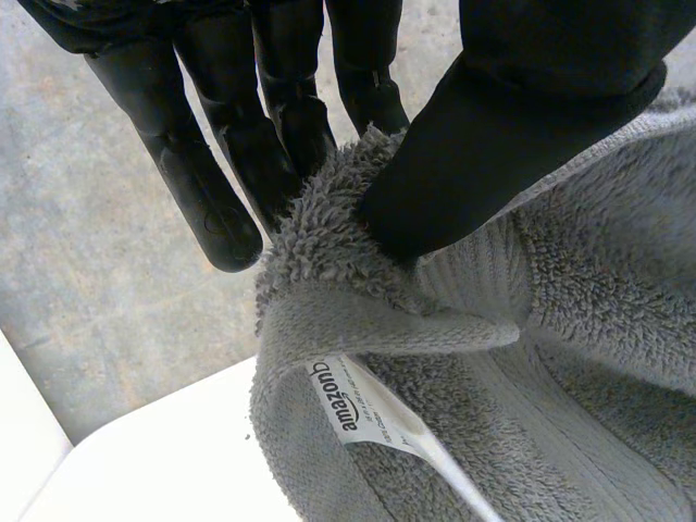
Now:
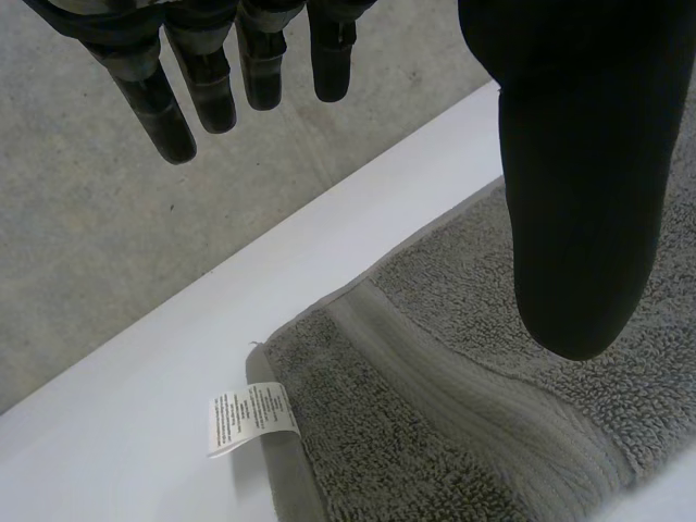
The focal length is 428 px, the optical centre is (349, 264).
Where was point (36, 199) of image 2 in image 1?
[181, 238]
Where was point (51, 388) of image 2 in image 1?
[149, 411]
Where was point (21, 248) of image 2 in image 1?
[158, 278]
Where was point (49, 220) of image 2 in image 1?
[186, 257]
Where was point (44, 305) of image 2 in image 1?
[162, 332]
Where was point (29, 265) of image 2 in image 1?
[161, 295]
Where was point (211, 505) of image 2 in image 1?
out of view
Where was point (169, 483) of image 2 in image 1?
out of view
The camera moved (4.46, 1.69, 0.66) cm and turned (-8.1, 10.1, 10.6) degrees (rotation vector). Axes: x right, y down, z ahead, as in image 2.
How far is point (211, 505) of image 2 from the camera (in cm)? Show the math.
Match in image 1: out of view, so can't triangulate
Depth: about 28.8 cm
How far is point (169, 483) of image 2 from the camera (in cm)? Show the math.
Match in image 1: out of view, so can't triangulate
Depth: about 32.0 cm
